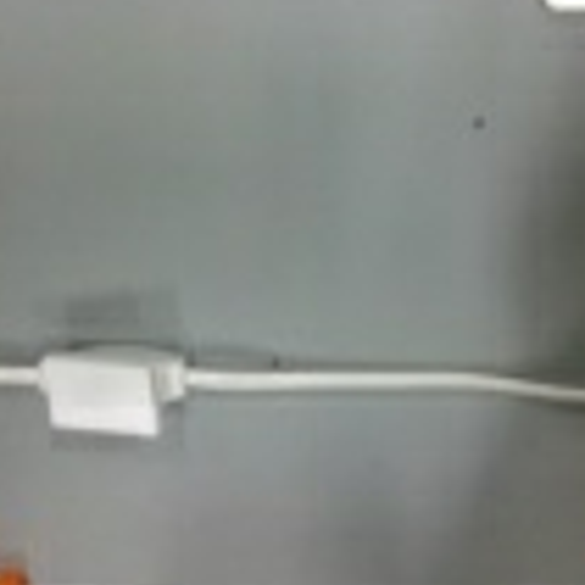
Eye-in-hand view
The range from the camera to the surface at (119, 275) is 33.9 centimeters.
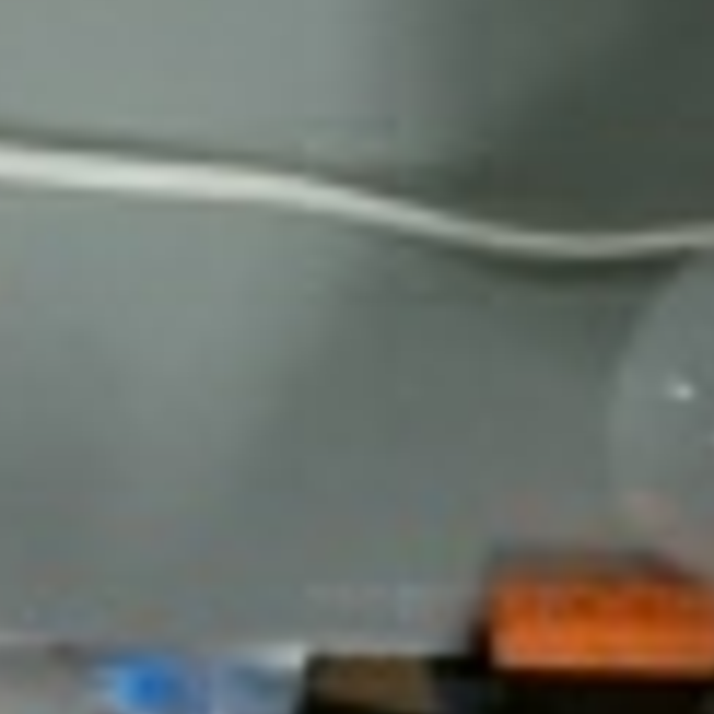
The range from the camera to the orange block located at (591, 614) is 42.2 centimeters.
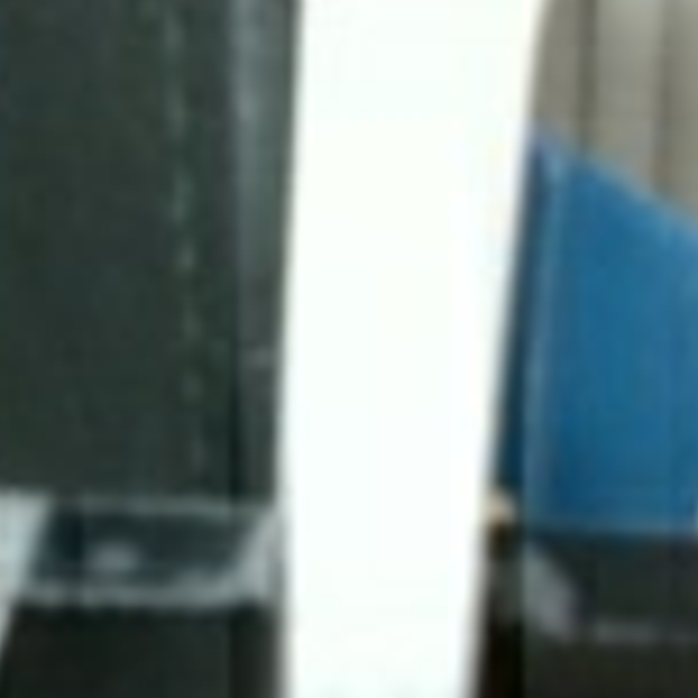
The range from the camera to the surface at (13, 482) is 19.3 centimeters.
